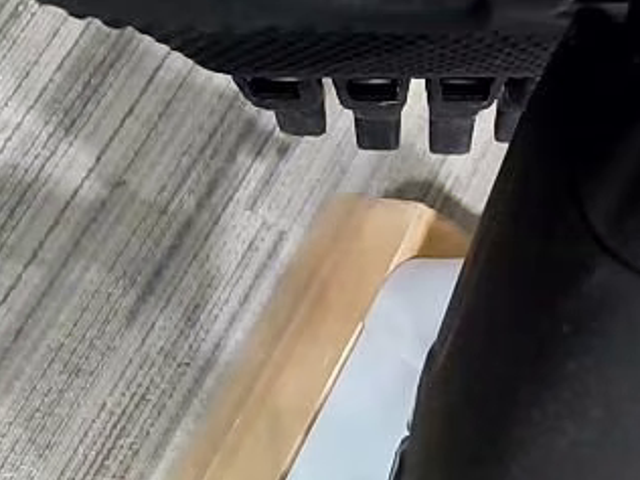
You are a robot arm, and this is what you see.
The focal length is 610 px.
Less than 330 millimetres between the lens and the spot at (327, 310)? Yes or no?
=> no
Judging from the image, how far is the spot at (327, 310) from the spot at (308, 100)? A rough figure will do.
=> about 410 millimetres
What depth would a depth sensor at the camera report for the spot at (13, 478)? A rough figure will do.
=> about 551 millimetres
